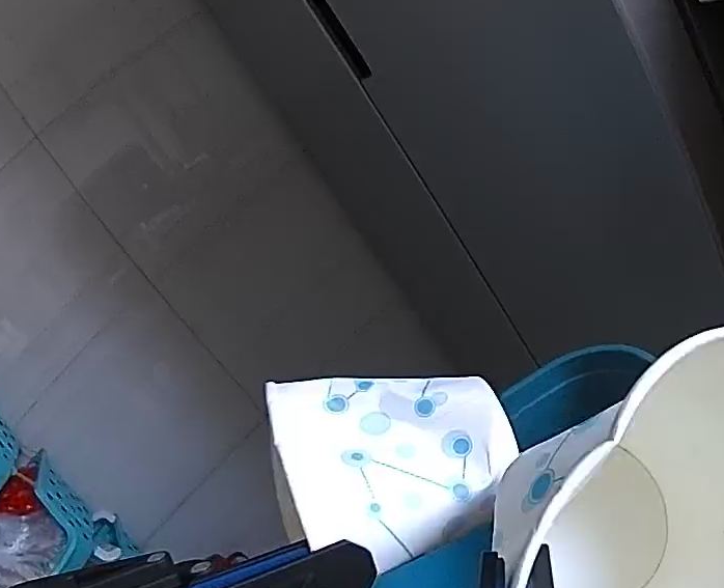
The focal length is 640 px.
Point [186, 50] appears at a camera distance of 124cm.
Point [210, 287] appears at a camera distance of 134cm.
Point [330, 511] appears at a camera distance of 18cm.
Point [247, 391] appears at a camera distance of 139cm.
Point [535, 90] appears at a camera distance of 63cm.
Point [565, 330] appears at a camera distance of 94cm.
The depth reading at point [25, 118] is 115cm.
